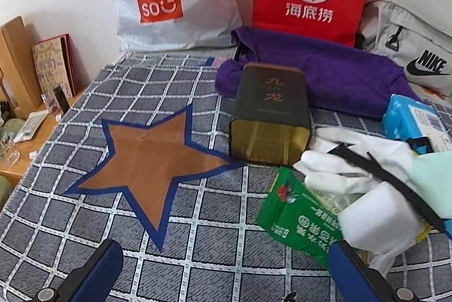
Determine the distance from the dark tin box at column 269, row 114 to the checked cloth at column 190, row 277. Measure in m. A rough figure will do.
0.16m
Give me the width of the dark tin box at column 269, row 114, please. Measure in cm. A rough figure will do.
8cm
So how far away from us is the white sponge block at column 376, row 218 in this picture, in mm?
147mm
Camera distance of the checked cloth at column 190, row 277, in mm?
189mm
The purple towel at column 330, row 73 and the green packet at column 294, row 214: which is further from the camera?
the purple towel
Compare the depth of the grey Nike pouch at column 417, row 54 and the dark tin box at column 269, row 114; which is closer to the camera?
the dark tin box
